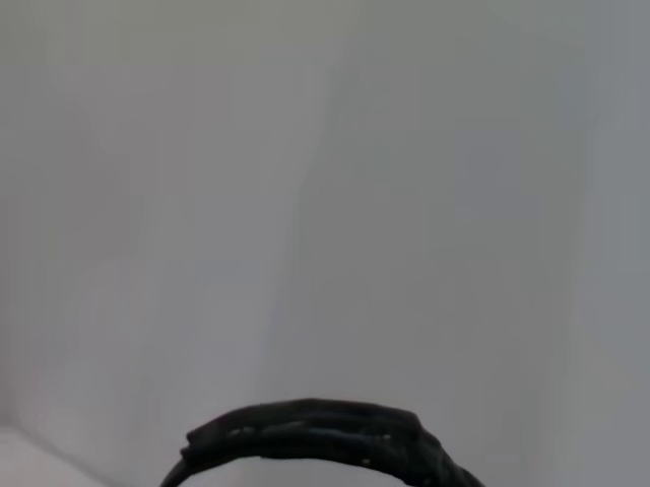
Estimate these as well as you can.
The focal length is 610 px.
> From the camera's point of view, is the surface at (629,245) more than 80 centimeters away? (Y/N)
N.
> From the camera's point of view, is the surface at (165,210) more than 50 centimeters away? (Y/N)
Y.
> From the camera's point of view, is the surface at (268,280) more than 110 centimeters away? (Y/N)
N.
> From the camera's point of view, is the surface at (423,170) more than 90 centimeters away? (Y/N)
N.
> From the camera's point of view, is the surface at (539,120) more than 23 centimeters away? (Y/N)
Y.
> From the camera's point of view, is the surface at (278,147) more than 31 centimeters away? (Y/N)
Y.
